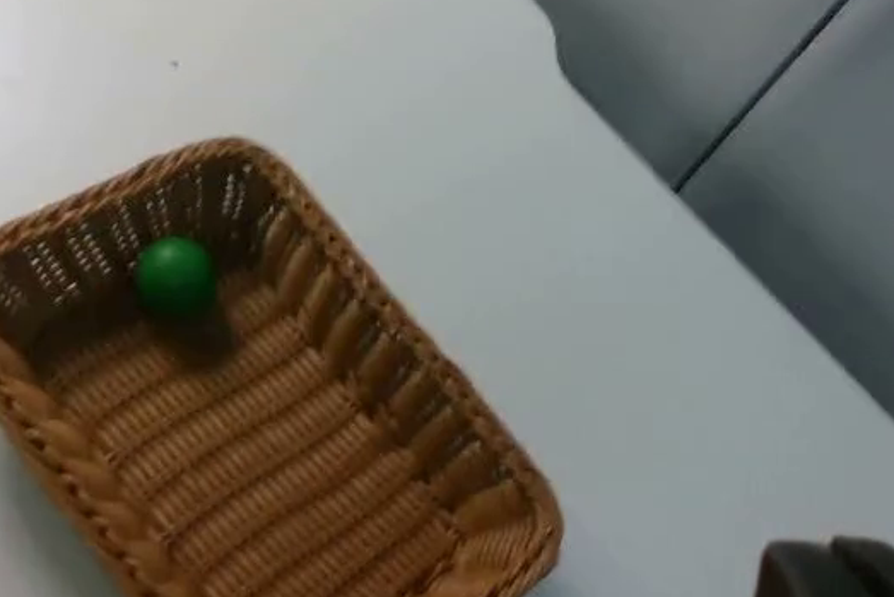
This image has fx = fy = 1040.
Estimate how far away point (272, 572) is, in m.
0.533
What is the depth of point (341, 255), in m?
0.550
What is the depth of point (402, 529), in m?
0.560
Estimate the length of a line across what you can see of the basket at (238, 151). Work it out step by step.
Physical size ~ 18.9 cm
Opposite edges: (91, 544), (400, 306)
Apparent size = sqrt((400 - 91)**2 + (544 - 306)**2) = 390 px
